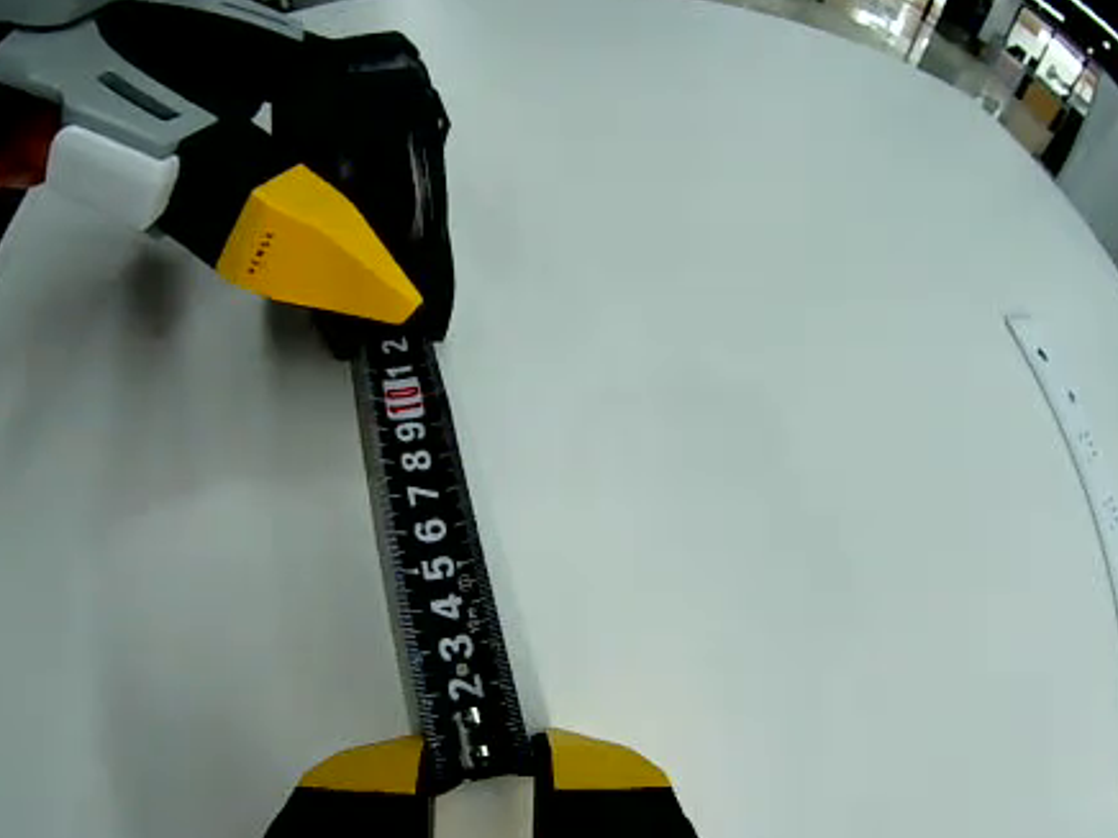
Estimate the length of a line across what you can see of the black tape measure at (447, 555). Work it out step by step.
Actual size ≈ 2.3 cm
Edges: (386, 570), (481, 548)
Apparent size = √((481 - 386)² + (570 - 548)²) = 98 px
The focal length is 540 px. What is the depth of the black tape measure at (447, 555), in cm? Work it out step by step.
Distance from the camera = focal length · actual size / apparent size = 540 · 2.3 / 98 = 12.7 cm
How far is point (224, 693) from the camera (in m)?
0.130
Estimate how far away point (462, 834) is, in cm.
11.7
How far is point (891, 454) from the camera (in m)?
0.162
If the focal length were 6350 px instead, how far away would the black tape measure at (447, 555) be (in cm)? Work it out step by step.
Distance from the camera = focal length · actual size / apparent size = 6350 · 2.3 / 98 = 149.0 cm
